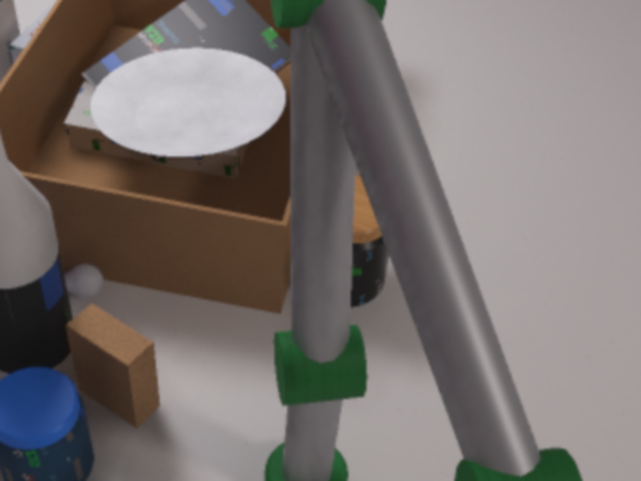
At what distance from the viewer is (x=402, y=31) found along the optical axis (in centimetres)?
126.2

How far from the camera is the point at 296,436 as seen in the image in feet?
2.297

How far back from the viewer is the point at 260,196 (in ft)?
3.367

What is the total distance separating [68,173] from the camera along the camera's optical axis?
1.029 m

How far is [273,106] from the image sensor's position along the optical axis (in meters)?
0.985

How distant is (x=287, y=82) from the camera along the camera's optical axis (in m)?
1.165

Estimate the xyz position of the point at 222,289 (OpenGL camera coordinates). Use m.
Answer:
(-0.093, -0.047, -0.912)

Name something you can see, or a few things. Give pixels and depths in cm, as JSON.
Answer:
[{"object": "box", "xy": [115, 365], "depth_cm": 77.0}, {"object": "jar", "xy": [39, 434], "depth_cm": 70.5}, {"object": "bulb", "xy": [84, 280], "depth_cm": 89.7}]

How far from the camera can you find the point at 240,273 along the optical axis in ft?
2.920

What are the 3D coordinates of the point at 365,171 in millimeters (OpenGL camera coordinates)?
(24, 37, -515)

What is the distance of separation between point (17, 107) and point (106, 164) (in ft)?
0.362

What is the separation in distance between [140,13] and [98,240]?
16.00 inches

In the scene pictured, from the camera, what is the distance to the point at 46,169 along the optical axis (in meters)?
1.030
